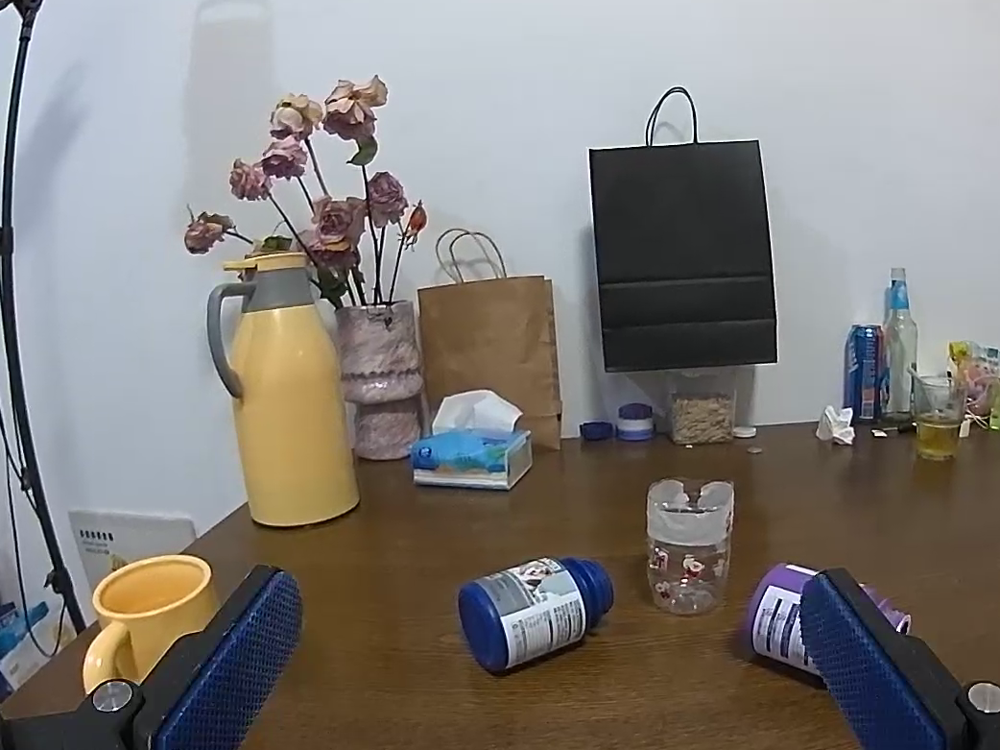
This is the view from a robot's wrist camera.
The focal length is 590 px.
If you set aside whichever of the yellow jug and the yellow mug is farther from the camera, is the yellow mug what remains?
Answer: yes
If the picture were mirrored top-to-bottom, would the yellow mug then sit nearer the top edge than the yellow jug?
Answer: yes
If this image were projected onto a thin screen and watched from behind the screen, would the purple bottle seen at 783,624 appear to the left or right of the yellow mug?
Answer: left
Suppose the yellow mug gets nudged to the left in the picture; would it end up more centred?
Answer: no
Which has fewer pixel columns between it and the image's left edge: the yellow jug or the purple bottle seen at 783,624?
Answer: the yellow jug
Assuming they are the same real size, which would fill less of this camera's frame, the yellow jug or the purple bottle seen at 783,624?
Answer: the yellow jug
